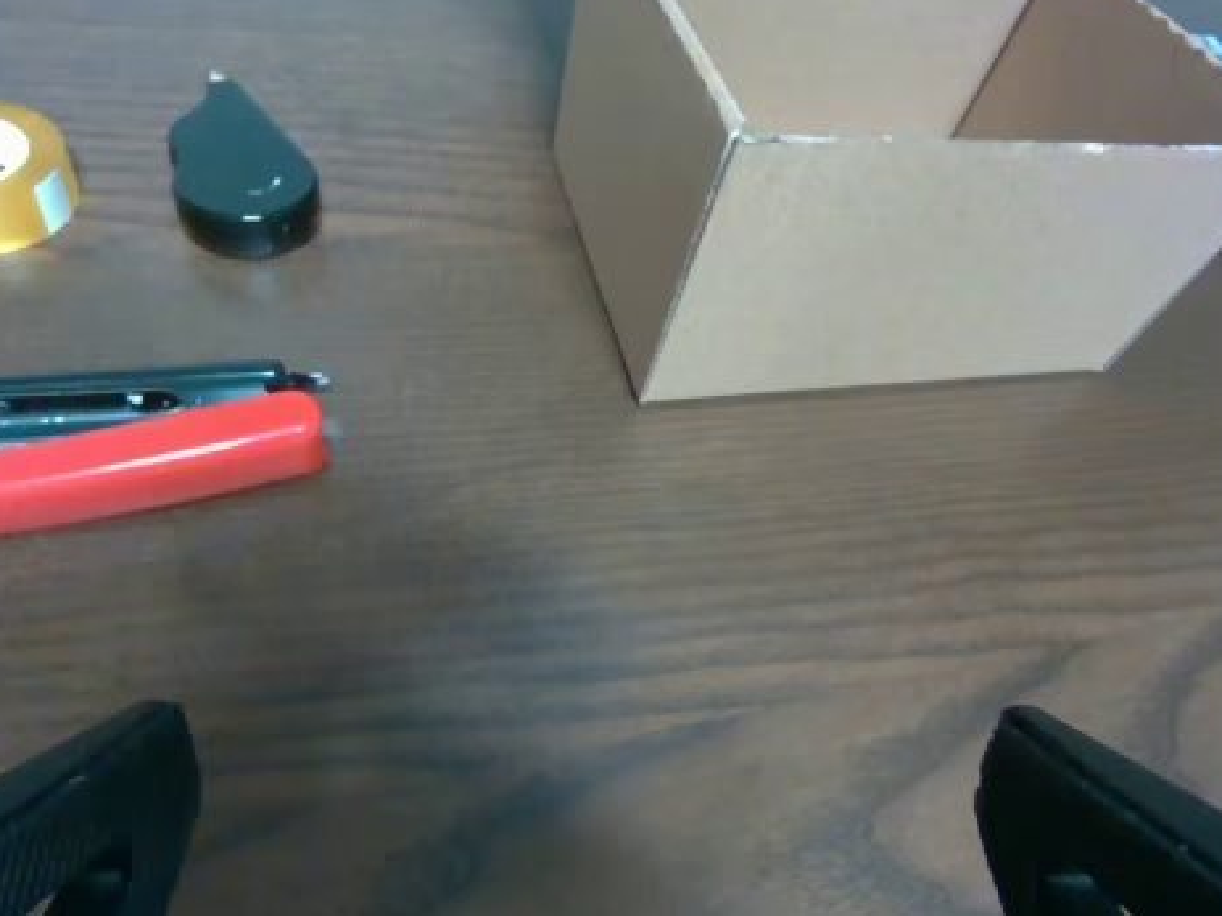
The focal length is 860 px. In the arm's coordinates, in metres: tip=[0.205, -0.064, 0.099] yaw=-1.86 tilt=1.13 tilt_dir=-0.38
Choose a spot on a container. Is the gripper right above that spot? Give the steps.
Container: pixel (922, 265)
Spot straight below the gripper: below the picture
Gap right in the picture ≈ 0.108 m
Gap up in the picture ≈ 0.162 m
Picture right, in the arm's axes = (cos(yaw), sin(yaw)) = (cos(-1.86), sin(-1.86)) = (-0.285, -0.958)
Picture up, in the arm's axes = (-sin(yaw), cos(yaw)) = (0.958, -0.285)
Move = gap right · picture right + gap up · picture up = 0.108 · (-0.285, -0.958) + 0.162 · (0.958, -0.285) = (0.124, -0.150) m
New position = tip + move = (0.205, -0.064) + (0.124, -0.150) = (0.329, -0.214) m
Length of the move = √(0.124² + (-0.150)²) = 0.195 m
Lined up (within 0.02 m)? 0.195 ≥ 0.02, so no
